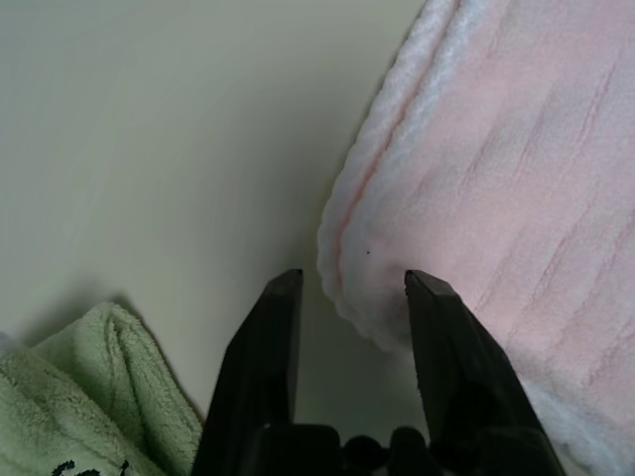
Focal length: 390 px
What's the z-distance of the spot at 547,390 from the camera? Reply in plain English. Looks like 5.4 in.
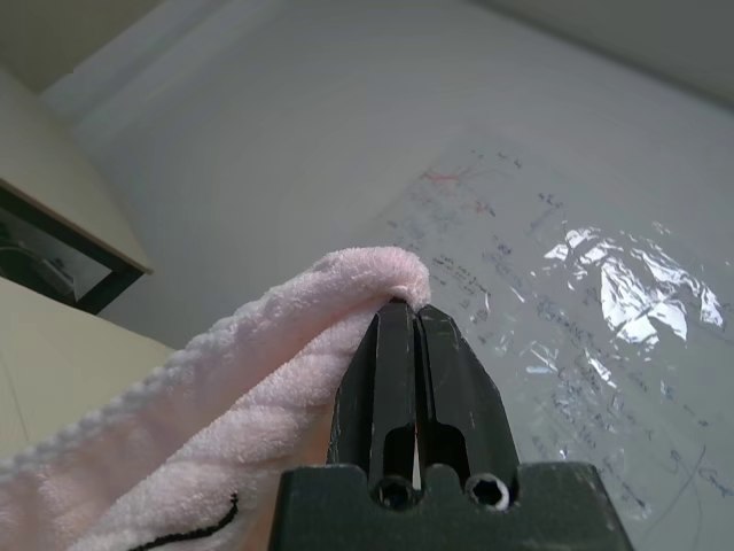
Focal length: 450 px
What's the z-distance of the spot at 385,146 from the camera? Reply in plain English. Looks like 59.5 in.
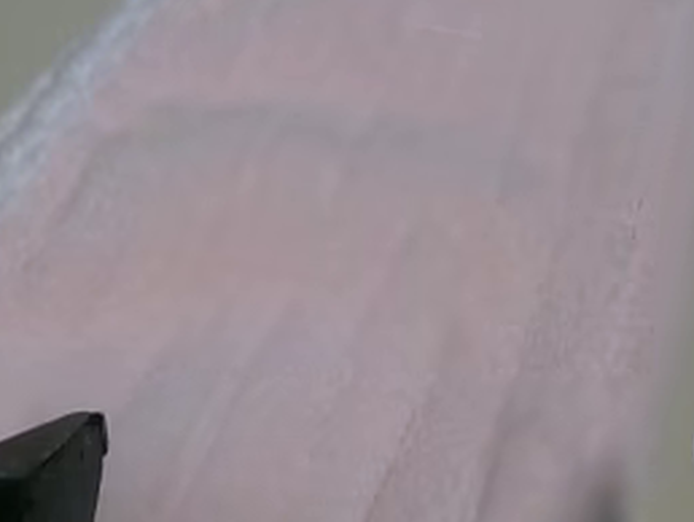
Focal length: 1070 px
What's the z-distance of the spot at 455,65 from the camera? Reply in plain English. Looks like 8.2 in.
